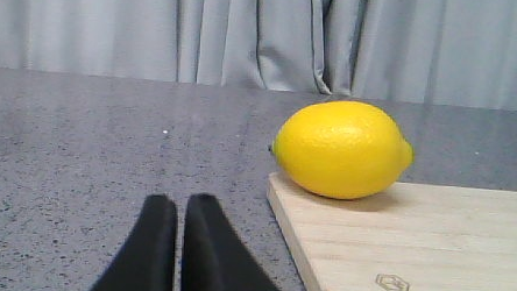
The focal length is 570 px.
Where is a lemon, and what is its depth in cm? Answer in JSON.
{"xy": [342, 149], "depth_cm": 37.1}
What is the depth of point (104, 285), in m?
0.08
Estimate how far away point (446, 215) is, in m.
0.39
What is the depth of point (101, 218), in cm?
38.1
